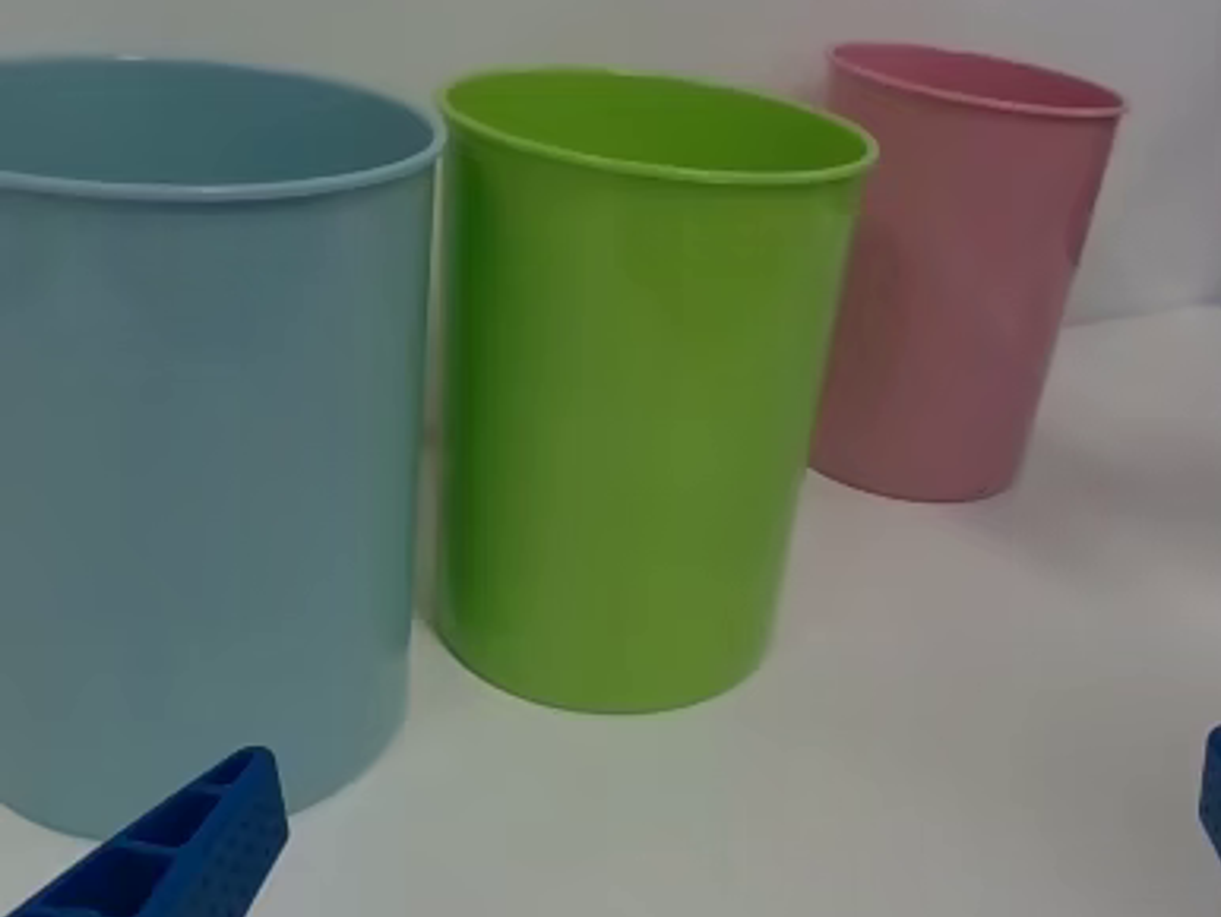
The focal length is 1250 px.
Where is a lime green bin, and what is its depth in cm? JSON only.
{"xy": [634, 349], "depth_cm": 40.1}
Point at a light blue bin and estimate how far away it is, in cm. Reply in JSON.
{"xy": [213, 349], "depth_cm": 31.5}
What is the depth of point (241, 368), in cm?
32.0
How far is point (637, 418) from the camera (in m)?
0.411
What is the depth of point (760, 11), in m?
0.642
